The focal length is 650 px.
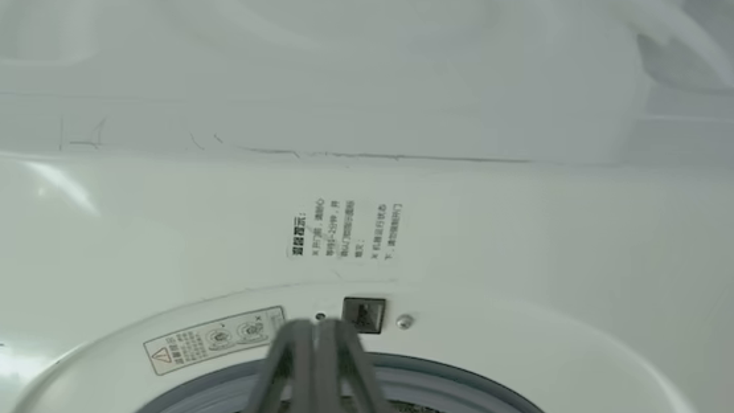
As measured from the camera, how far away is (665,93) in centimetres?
37.3

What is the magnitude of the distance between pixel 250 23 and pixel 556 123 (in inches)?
8.27

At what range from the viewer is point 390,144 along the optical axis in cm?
28.8

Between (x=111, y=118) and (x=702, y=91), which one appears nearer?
(x=111, y=118)

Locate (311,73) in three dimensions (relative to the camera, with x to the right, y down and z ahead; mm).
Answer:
(-30, -70, 357)

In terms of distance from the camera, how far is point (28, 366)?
12.55 inches

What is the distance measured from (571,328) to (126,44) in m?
0.293

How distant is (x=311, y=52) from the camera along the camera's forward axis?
0.390 m

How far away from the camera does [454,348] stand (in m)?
0.362

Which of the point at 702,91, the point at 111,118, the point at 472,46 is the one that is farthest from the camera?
the point at 472,46

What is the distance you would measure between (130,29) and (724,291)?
0.356 meters

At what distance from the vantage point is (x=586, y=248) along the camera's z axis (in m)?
0.308

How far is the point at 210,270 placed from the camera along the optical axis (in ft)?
0.973

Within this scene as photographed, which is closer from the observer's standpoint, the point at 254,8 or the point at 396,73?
the point at 396,73

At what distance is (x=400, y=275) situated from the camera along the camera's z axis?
12.08 inches

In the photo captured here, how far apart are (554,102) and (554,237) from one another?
8.0cm

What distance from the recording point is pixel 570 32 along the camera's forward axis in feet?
1.546

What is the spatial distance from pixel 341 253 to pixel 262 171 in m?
0.054

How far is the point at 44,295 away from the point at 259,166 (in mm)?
126

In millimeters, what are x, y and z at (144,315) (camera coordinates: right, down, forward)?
(-108, 52, 307)

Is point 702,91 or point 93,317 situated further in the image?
point 702,91

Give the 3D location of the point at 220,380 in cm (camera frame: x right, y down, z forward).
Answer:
(-8.5, 9.9, 36.2)

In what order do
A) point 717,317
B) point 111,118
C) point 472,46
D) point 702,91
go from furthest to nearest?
point 472,46 > point 702,91 > point 717,317 > point 111,118
